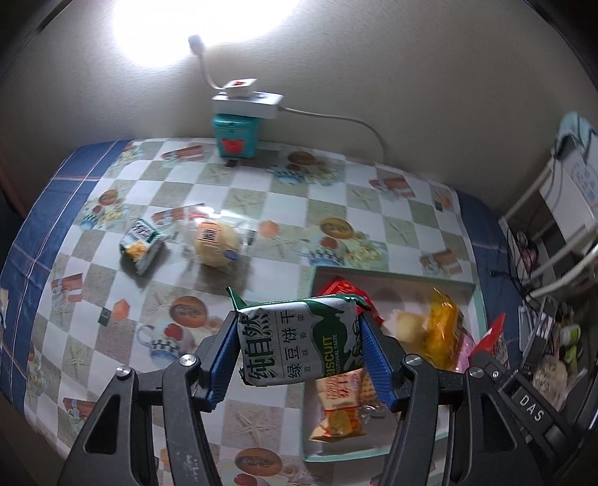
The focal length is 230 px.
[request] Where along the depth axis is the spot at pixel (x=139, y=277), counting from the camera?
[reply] 26.7 cm
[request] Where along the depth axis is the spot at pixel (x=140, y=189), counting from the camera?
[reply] 34.3 cm
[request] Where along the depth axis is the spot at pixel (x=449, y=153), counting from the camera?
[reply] 40.7 cm
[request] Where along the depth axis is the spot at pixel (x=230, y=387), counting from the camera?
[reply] 22.4 cm
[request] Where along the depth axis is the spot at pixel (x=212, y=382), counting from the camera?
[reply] 6.6 cm
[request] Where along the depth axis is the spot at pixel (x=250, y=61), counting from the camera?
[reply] 29.3 cm
